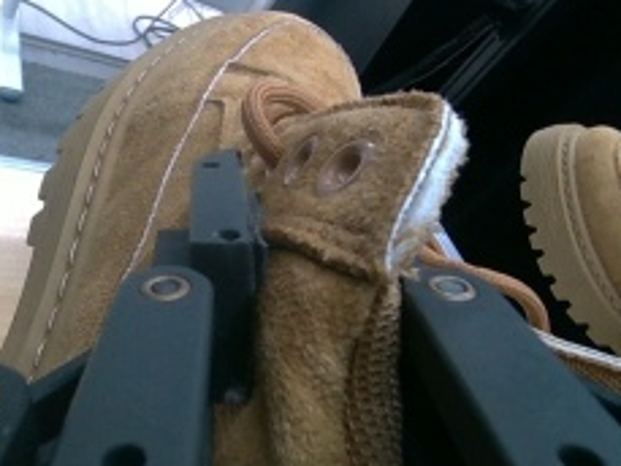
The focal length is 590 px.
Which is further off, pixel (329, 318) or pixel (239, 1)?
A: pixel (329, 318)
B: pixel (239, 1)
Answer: B
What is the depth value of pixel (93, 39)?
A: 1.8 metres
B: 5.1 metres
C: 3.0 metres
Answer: A
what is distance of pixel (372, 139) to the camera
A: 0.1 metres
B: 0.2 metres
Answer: A
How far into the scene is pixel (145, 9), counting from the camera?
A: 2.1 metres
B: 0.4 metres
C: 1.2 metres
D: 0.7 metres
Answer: A
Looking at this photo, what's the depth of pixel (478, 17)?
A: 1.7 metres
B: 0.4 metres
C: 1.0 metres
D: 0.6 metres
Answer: A
